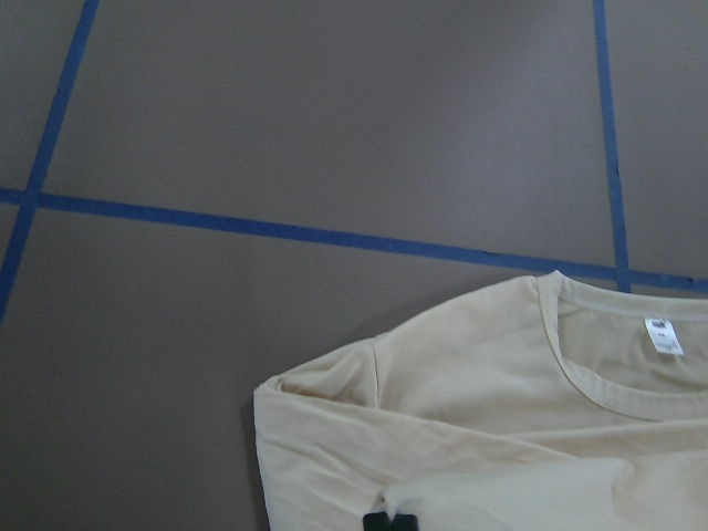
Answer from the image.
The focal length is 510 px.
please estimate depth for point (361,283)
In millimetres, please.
The camera sees point (361,283) at a depth of 307 millimetres.
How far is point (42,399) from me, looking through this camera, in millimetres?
From the viewpoint of this photo, point (42,399) is 273 millimetres away.
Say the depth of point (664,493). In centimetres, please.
Point (664,493) has a depth from the camera of 28.1 centimetres.
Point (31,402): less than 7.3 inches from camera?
No
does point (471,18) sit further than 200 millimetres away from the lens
Yes
